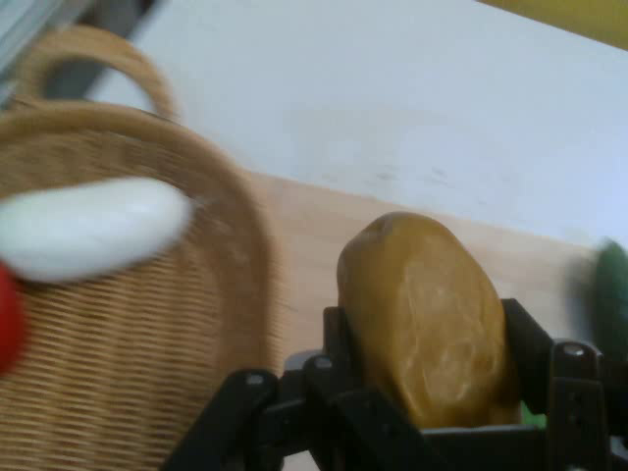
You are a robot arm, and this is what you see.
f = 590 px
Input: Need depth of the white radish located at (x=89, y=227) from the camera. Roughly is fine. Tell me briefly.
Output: The camera is separated from the white radish located at (x=89, y=227) by 15 inches.
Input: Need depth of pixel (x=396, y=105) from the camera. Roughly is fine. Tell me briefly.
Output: The camera is separated from pixel (x=396, y=105) by 21 inches.
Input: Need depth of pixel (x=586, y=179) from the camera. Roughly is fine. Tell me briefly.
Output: The camera is separated from pixel (x=586, y=179) by 20 inches.
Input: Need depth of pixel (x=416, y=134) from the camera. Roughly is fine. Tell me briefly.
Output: The camera is separated from pixel (x=416, y=134) by 20 inches.
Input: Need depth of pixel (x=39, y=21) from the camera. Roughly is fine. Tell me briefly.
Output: The camera is separated from pixel (x=39, y=21) by 20 inches.
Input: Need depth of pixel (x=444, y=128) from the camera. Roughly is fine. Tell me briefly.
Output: The camera is separated from pixel (x=444, y=128) by 20 inches.
